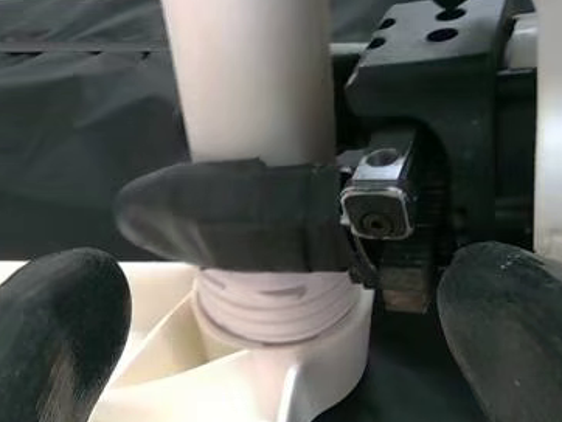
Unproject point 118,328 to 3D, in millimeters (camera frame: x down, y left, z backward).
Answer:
(18, 25, -94)

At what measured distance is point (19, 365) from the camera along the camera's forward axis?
0.062m

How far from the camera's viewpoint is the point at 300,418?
6.71 inches

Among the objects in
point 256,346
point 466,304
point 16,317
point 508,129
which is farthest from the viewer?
point 256,346

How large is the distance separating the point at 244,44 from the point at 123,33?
1.068ft

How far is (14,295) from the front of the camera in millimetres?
73

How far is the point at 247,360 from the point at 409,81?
3.39 inches

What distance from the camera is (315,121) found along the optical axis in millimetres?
147

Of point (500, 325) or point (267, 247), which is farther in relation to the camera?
point (267, 247)

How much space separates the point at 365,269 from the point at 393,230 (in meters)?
0.017

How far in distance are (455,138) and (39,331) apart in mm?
87

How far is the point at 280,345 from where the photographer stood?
0.170 m

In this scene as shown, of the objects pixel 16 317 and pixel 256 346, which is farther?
pixel 256 346

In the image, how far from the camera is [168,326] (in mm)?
177

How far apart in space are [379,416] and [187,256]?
75mm

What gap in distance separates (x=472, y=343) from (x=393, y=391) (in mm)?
101

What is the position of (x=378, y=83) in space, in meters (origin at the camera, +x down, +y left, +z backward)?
(-0.025, -0.019, -0.130)

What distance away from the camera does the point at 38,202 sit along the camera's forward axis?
0.915ft

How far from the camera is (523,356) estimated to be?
7.5 centimetres

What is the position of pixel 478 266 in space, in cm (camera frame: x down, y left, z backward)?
(0.8, -2.8, -9.1)

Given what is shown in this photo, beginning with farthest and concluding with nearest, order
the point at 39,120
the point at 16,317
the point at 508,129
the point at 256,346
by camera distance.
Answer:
1. the point at 39,120
2. the point at 256,346
3. the point at 508,129
4. the point at 16,317

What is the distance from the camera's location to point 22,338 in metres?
0.065

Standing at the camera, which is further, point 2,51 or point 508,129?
point 2,51
